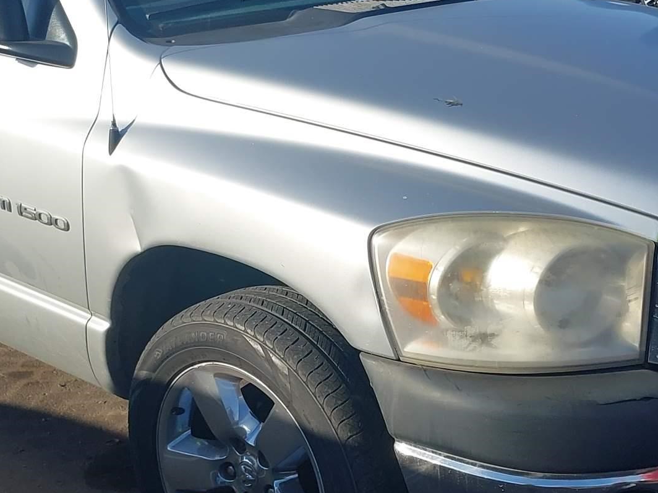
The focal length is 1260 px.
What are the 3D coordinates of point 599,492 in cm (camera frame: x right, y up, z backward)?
(53, -48, -249)

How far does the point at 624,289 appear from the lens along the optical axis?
2.51m

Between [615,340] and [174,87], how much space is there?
1233 mm

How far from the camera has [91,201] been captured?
10.4 ft

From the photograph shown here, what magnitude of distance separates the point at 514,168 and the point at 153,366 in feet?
3.49

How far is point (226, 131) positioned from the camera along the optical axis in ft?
9.67

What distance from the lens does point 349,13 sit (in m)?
3.41

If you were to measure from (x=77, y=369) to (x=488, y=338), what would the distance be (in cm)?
138

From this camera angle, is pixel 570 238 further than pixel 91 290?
No

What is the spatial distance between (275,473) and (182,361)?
353 millimetres

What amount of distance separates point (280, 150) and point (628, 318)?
85 cm

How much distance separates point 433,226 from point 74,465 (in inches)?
76.9

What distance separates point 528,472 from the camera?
2492 millimetres

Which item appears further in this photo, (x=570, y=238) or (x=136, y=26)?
(x=136, y=26)

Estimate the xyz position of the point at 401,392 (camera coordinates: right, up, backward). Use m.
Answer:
(0.15, -0.30, -2.58)

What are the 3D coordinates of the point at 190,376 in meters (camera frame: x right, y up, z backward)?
(-0.34, -0.31, -3.03)

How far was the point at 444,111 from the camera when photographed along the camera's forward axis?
2.76 m

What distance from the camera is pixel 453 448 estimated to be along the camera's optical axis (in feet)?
8.29

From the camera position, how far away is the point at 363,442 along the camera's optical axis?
268 centimetres

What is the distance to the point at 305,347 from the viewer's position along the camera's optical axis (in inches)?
107

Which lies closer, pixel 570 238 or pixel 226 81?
pixel 570 238
